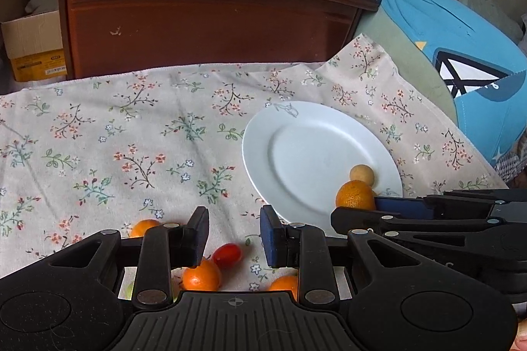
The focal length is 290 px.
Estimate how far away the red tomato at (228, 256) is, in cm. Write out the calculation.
Real span ≈ 2.0 cm
Edge pixels: (220, 246), (235, 265)
Apparent span = sqrt((235 - 220)^2 + (265 - 246)^2) = 24 px
Distance = focal length * real span / apparent span = 290 * 2.0 / 24 = 24.2 cm
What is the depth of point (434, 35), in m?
0.315
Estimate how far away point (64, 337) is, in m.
0.041
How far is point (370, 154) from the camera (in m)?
0.352
